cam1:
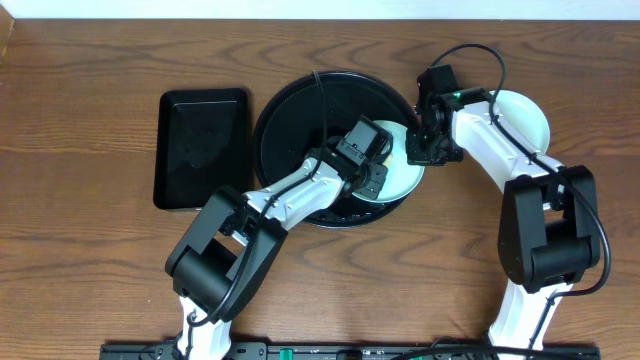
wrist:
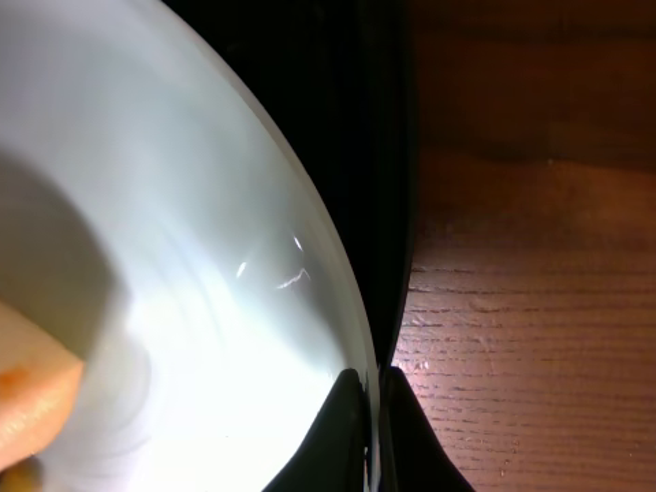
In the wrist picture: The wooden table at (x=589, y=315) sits 11cm from the camera.
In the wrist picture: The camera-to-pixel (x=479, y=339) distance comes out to 12cm.
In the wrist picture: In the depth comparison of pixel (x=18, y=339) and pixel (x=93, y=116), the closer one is pixel (x=93, y=116).
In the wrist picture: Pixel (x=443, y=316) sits 12cm from the camera.
